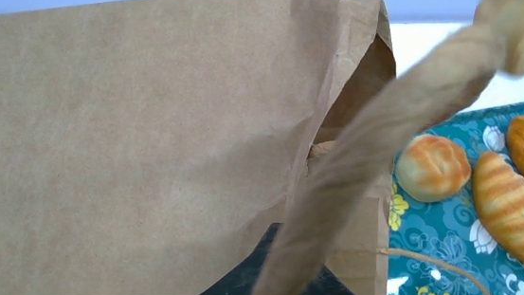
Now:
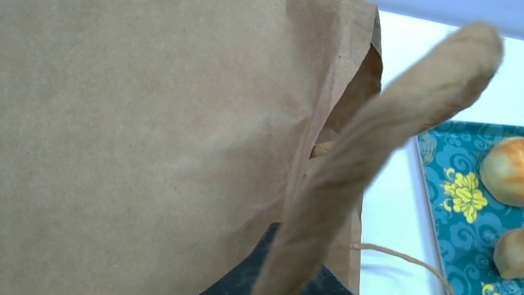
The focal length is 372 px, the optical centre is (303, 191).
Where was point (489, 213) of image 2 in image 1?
[412, 215]
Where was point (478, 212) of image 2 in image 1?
[401, 217]
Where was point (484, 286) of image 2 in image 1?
[419, 290]
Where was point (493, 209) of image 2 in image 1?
[414, 210]
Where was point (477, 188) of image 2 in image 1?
[396, 193]
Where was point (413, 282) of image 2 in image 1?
out of view
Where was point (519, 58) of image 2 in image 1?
[414, 44]
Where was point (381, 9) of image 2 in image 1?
hidden
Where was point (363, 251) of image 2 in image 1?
hidden
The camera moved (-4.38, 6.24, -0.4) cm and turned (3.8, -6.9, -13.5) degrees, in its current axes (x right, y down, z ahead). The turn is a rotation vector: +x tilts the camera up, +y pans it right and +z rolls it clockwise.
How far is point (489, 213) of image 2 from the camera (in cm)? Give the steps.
In image 1: (412, 215)
Lens distortion: small
With the camera's turn undone = (412, 215) rotated by (-3.8, 6.9, 13.5) degrees = (451, 273)
Shift in y = 273 − 213 = 60 px
Pixels from centre = 273 − 191 = 82 px
Depth = (focal length × move down − pixels from centre × move ahead) / shift = (372 × 6.24 − 82 × (-0.4)) / 60 = (2321.28 − (-32.8)) / 60 = 2354.08 / 60 = 39.2 cm
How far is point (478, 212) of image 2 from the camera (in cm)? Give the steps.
In image 1: (401, 217)
Lens distortion: small
With the camera's turn undone = (401, 217) rotated by (-3.8, 6.9, 13.5) degrees = (439, 272)
Shift in y = 272 − 212 = 60 px
Pixels from centre = 272 − 191 = 81 px
Depth = (focal length × move down − pixels from centre × move ahead) / shift = (372 × 6.24 − 81 × (-0.4)) / 60 = (2321.28 − (-32.4)) / 60 = 2353.68 / 60 = 39.2 cm
